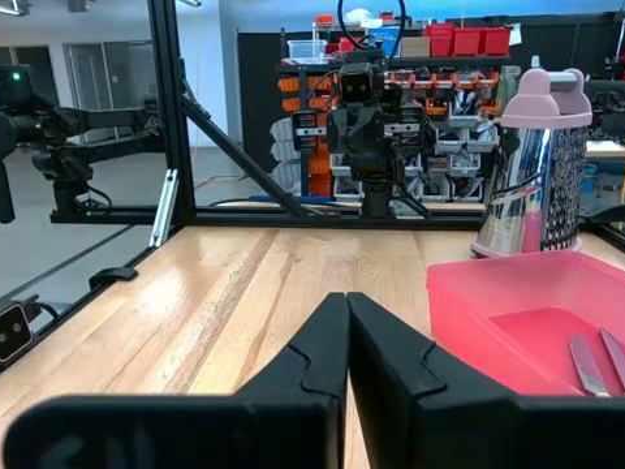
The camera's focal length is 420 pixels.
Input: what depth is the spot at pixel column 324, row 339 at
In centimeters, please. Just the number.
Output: 7.6
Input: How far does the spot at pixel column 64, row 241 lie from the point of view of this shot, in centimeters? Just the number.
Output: 312.8
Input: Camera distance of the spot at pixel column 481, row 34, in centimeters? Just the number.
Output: 204.6
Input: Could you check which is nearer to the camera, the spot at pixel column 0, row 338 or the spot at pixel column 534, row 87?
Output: spot at pixel column 0, row 338
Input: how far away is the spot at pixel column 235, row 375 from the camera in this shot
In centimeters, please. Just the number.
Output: 37.4
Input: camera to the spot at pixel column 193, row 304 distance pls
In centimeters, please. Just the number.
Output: 50.0
